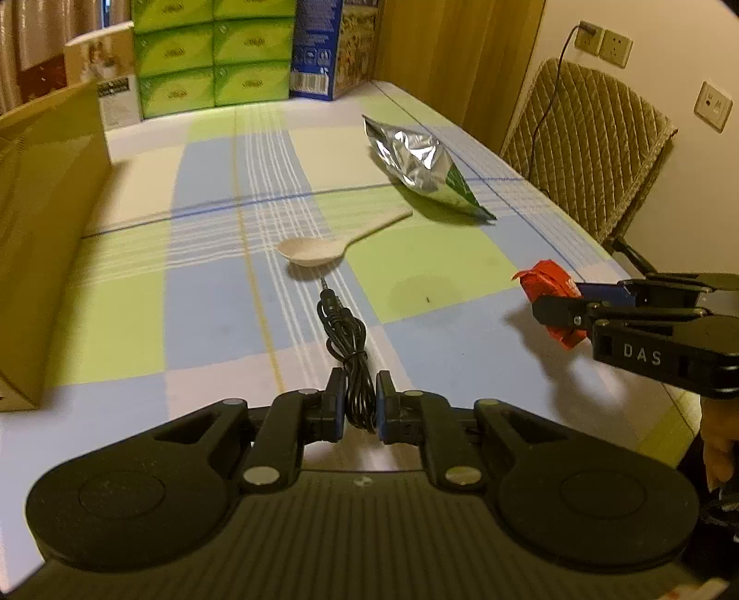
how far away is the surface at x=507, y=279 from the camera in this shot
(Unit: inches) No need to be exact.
roughly 11 in
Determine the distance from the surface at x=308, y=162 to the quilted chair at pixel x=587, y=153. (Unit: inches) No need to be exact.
roughly 28 in
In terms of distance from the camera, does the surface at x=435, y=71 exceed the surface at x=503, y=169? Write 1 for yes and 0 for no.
1
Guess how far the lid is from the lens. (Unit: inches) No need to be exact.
not in this picture
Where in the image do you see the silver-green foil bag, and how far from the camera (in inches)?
x=423, y=168, 13 in
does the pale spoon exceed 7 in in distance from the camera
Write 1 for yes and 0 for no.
1
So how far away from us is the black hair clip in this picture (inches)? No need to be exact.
not found
